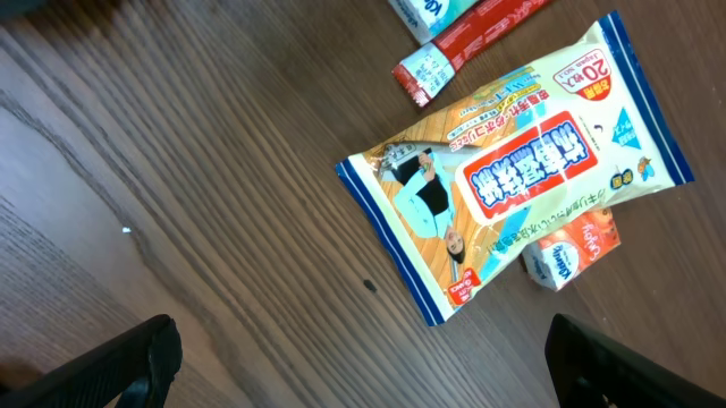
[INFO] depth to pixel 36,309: 22.6cm
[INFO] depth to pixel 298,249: 26.0cm
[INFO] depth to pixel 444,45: 25.1cm
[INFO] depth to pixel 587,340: 7.9cm
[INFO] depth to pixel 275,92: 24.1cm
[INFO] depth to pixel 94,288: 23.2cm
